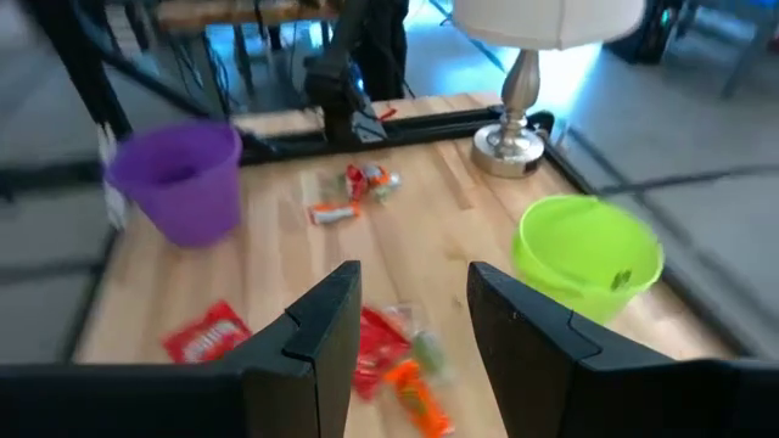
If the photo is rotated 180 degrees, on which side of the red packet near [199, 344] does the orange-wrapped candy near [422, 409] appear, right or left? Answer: left
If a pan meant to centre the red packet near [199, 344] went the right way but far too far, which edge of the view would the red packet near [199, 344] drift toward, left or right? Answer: right
